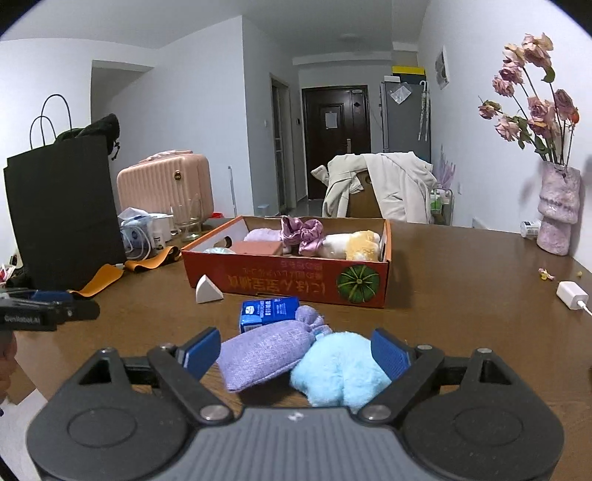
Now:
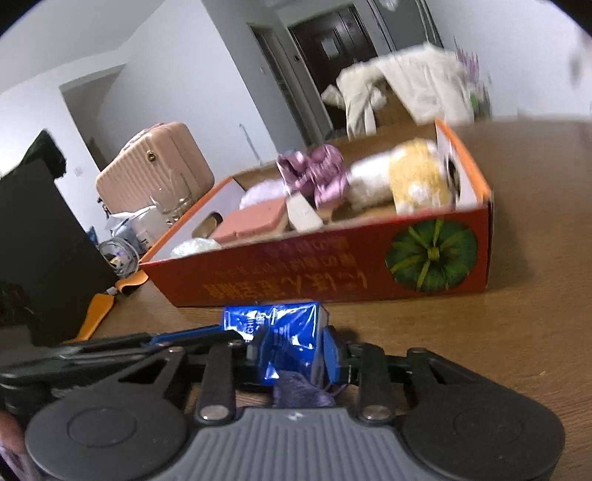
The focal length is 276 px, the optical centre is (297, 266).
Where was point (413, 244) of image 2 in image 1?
[351, 275]
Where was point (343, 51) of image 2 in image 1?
[341, 127]
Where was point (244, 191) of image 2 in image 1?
[248, 229]
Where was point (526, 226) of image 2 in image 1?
[418, 287]
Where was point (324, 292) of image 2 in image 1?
[300, 293]
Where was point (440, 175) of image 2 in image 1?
[374, 252]
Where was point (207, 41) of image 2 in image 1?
[231, 79]
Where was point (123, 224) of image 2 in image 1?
[136, 218]
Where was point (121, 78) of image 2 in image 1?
[144, 78]
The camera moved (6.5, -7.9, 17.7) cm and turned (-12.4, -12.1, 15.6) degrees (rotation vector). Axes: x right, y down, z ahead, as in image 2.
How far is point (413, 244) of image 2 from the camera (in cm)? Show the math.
Same point in image 1: (351, 275)
Lens distortion: too large to triangulate
Estimated depth ≈ 14.9 cm
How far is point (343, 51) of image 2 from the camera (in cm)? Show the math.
Same point in image 1: (341, 127)
Lens distortion: too large to triangulate
Estimated depth ≈ 339.3 cm
